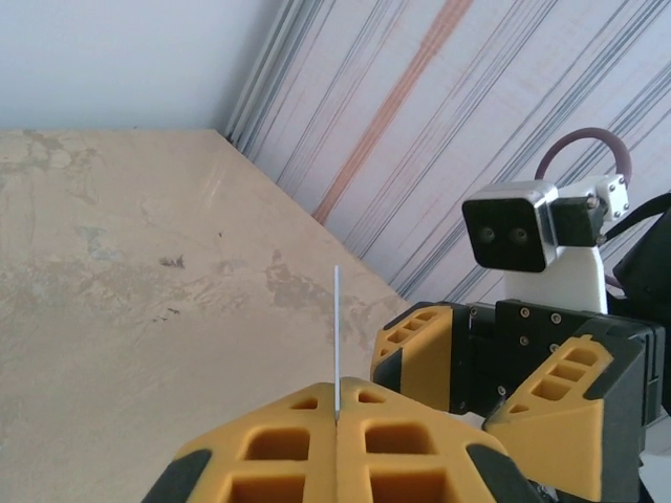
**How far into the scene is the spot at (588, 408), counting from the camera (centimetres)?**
13.3

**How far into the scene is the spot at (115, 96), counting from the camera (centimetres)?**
66.0

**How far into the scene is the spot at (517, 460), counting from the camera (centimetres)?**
13.8

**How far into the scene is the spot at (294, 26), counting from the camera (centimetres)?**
76.0

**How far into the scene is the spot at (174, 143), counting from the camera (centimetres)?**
69.4

